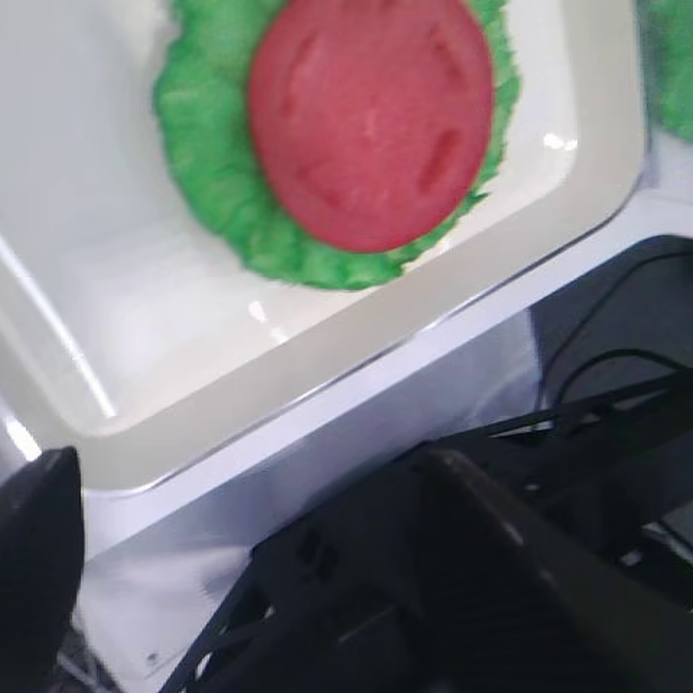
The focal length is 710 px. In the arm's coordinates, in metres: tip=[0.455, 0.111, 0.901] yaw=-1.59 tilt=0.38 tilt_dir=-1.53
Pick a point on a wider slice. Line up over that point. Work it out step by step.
Wider slice: at (371, 90)
Where the gripper would land: (105, 280)
Offset right in the image ≈ 0.071 m
Offset up in the image ≈ 0.058 m
Image right, in the arm's axes = (cos(yaw), sin(yaw)) = (cos(-1.59), sin(-1.59)) = (-0.019, -1.000)
Image up, in the arm's axes = (-sin(yaw), cos(yaw)) = (1.000, -0.019)
Move = offset right × image right + offset up × image up = 0.071 × (-0.019, -1.000) + 0.058 × (1.000, -0.019) = (0.057, -0.072) m
Goal = tip + move = (0.455, 0.111) + (0.057, -0.072) = (0.512, 0.039) m
Distance to move = √(0.057² + (-0.072)²) = 0.092 m
Lined up before moving (within 0.02 m)? 0.092 ≥ 0.02, so no
